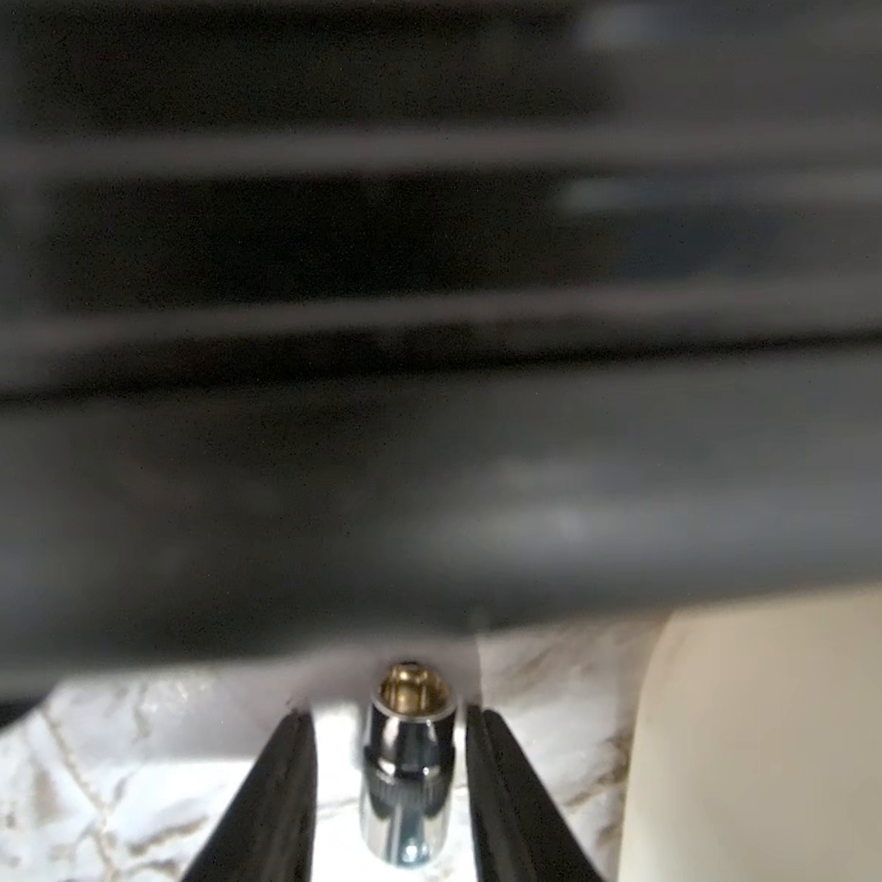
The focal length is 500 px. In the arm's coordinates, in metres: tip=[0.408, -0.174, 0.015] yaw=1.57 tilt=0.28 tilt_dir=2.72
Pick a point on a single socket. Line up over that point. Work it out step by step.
Single socket: at (407, 761)
Spot straight below the gripper: (394, 738)
Offset right in the picture: about 0.001 m
Offset up in the picture: about 0.004 m
Picture right, in the arm's axes = (cos(yaw), sin(yaw)) = (cos(1.57), sin(1.57)) = (0.001, 1.000)
Picture up, in the arm's axes = (-sin(yaw), cos(yaw)) = (-1.000, 0.001)
Move = offset right * picture right + offset up * picture up = 0.001 * (0.001, 1.000) + 0.004 * (-1.000, 0.001) = (-0.004, 0.001) m
Goal = tip + move = (0.408, -0.174) + (-0.004, 0.001) = (0.404, -0.173) m
Length of the move = sqrt((-0.004)^2 + 0.001^2) = 0.004 m
Lined up to begin with (within 0.02 m)? 0.004 < 0.02, so yes
